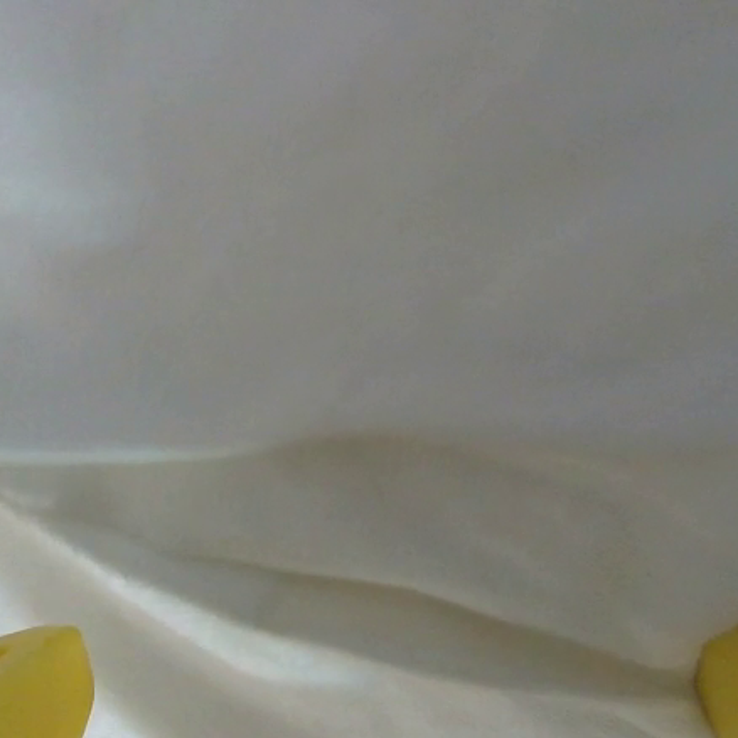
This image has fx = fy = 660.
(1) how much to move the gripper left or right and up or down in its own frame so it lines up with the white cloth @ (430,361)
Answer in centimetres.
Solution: right 0.4 cm / up 4.0 cm
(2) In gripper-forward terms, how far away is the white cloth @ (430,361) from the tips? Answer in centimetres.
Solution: 1.3 cm
